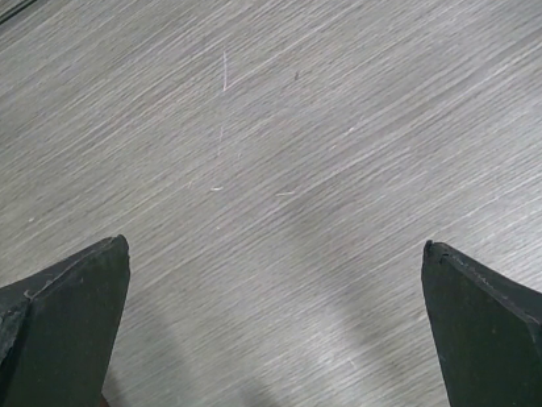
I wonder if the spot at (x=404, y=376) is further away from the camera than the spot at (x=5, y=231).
no
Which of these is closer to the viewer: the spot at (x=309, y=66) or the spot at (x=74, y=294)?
the spot at (x=74, y=294)
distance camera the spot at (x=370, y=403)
12.4 in
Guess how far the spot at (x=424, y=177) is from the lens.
12.5 in
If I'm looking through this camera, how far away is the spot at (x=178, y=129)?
14.0 in
